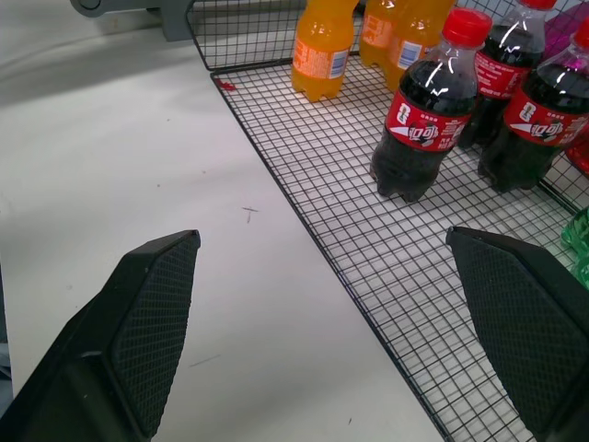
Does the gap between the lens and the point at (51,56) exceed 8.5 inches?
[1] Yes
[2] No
[1] Yes
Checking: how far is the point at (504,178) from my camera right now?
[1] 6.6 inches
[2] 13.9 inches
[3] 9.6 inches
[2] 13.9 inches
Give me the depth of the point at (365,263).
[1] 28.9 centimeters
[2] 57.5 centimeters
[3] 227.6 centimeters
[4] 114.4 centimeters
[1] 28.9 centimeters
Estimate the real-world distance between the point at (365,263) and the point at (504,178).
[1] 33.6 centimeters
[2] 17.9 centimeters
[2] 17.9 centimeters
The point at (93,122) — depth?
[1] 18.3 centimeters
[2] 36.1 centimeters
[2] 36.1 centimeters
